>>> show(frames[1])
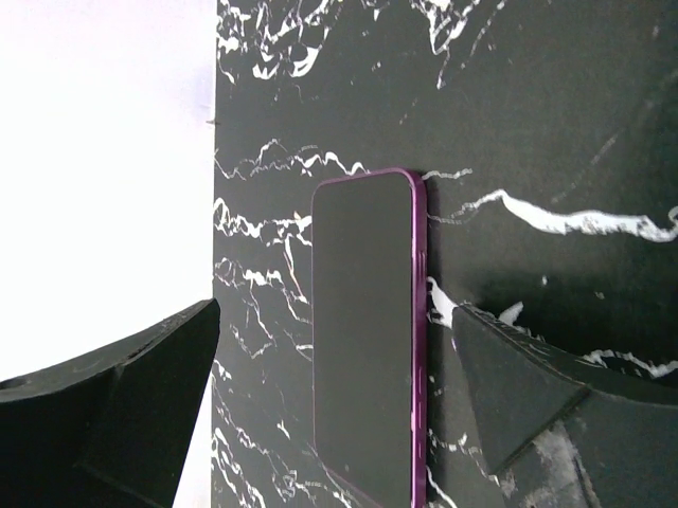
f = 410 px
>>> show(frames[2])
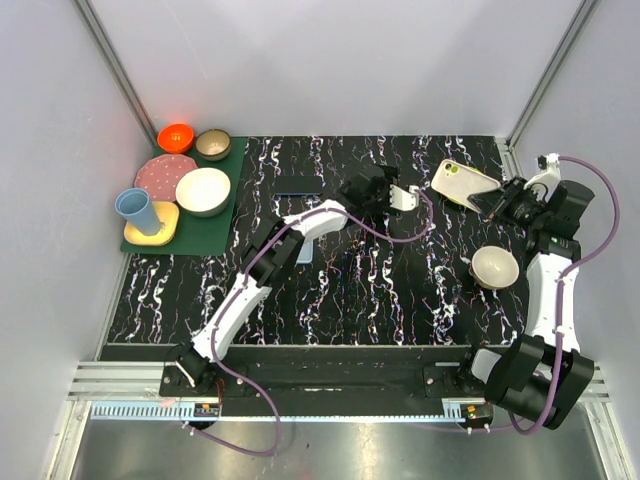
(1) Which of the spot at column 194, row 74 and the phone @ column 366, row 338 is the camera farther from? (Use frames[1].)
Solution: For the spot at column 194, row 74 versus the phone @ column 366, row 338, the deeper object is the spot at column 194, row 74.
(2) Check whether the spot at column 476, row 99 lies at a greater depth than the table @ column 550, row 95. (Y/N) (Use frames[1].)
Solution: Y.
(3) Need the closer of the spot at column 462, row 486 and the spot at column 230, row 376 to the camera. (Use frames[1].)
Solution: Of the spot at column 462, row 486 and the spot at column 230, row 376, the camera is closer to the spot at column 462, row 486.
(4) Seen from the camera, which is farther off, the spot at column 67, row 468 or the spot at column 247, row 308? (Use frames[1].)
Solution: Comparing how far the spot at column 67, row 468 and the spot at column 247, row 308 are from the camera, the farther is the spot at column 247, row 308.
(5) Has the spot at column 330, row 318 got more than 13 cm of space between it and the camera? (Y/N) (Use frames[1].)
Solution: Y.
